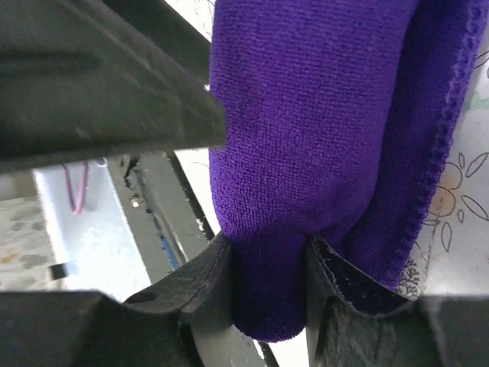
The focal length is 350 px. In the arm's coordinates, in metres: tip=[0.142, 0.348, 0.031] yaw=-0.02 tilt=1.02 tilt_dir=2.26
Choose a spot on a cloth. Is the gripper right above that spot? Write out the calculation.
Cloth: pixel (268, 250)
Spot straight below the gripper: (316, 218)
Error right in the image ≈ 0.025 m (as if seen from straight overhead; perspective puts the point's pixel left of the landing spot)
Error up in the image ≈ 0.003 m
Image right, in the arm's axes = (cos(yaw), sin(yaw)) = (cos(-0.02), sin(-0.02)) = (1.000, -0.020)
Image up, in the arm's axes = (-sin(yaw), cos(yaw)) = (0.020, 1.000)
Move = error right × image right + error up × image up = 0.025 × (1.000, -0.020) + 0.003 × (0.020, 1.000) = (0.025, 0.003) m
Goal = tip + move = (0.142, 0.348) + (0.025, 0.003) = (0.167, 0.351) m
Length of the move = √(0.025² + 0.003²) = 0.025 m
Lined up (within 0.02 m)? 0.025 ≥ 0.02, so no
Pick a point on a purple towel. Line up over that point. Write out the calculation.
Purple towel: pixel (306, 114)
Spot straight below the gripper: (316, 218)
Error right in the image ≈ 0.039 m (as if seen from straight overhead; perspective puts the point's pixel left of the landing spot)
Error up in the image ≈ 0.048 m
Image right, in the arm's axes = (cos(yaw), sin(yaw)) = (cos(-0.02), sin(-0.02)) = (1.000, -0.020)
Image up, in the arm's axes = (-sin(yaw), cos(yaw)) = (0.020, 1.000)
Move = error right × image right + error up × image up = 0.039 × (1.000, -0.020) + 0.048 × (0.020, 1.000) = (0.040, 0.047) m
Goal = tip + move = (0.142, 0.348) + (0.040, 0.047) = (0.182, 0.395) m
Length of the move = √(0.040² + 0.047²) = 0.062 m
Lined up before moving (within 0.02 m)? 0.062 ≥ 0.02, so no
